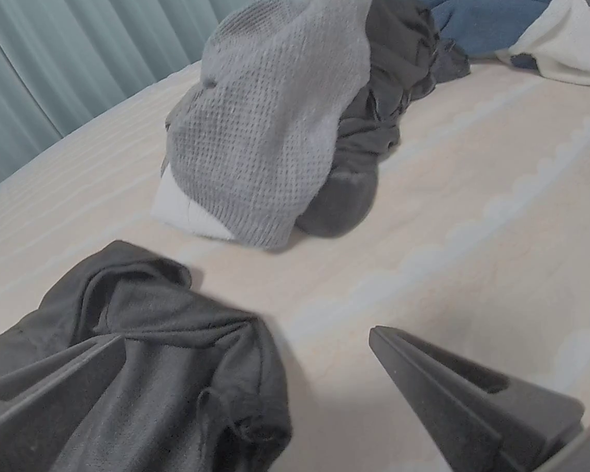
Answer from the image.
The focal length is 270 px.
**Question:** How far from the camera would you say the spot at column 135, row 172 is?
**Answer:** 0.289 meters

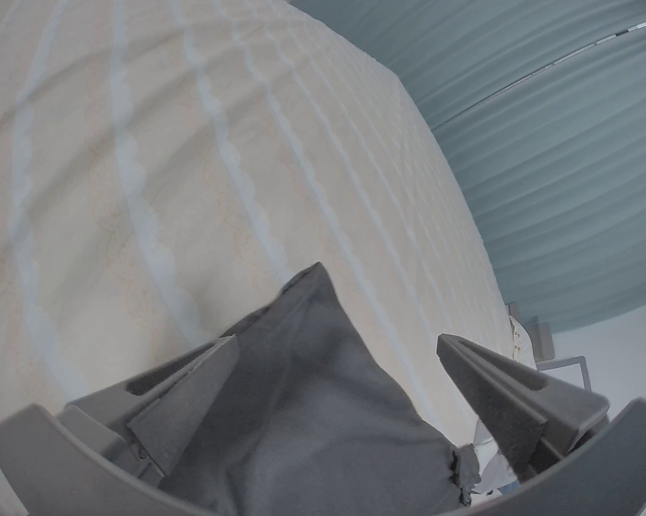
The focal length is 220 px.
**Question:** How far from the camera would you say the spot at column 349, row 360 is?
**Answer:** 0.174 meters

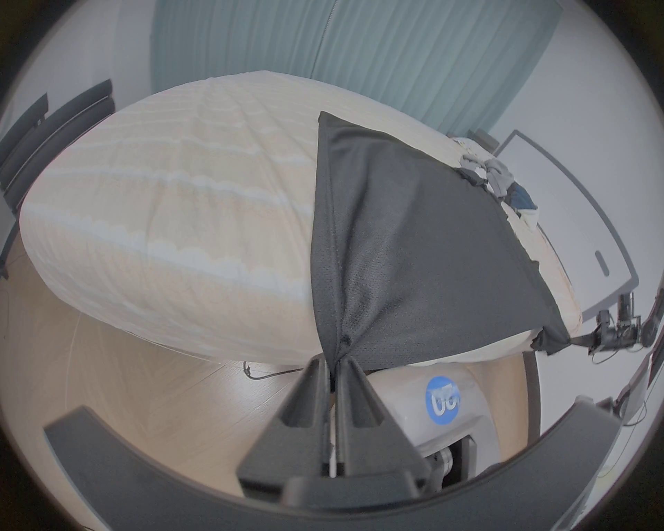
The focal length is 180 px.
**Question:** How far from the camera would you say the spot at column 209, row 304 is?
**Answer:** 0.109 meters

